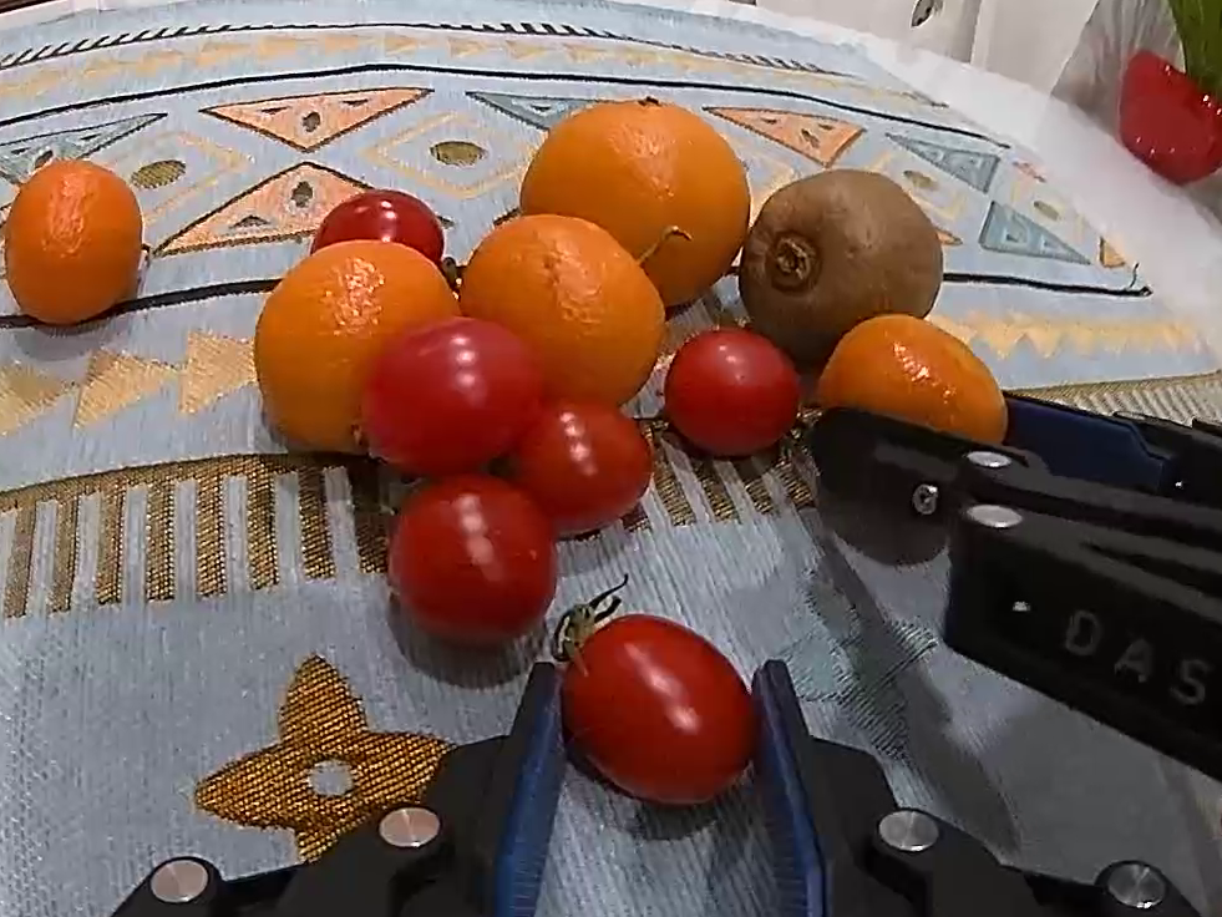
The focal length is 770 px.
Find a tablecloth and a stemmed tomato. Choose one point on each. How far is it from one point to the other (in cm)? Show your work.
Tablecloth: at (30, 820), depth ≈ 8.6 cm
Stemmed tomato: at (663, 705), depth ≈ 10.9 cm
Difference in the image plane ≈ 10.5 cm
Depth difference = 10.9 − 8.6 = 2.3 cm
Distance = √(difference in the image plane² + depth difference²) = √(10.5² + 2.3²) = 10.7 cm
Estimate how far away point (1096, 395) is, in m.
0.246
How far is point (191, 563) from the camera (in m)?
0.123
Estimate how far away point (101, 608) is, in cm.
11.2
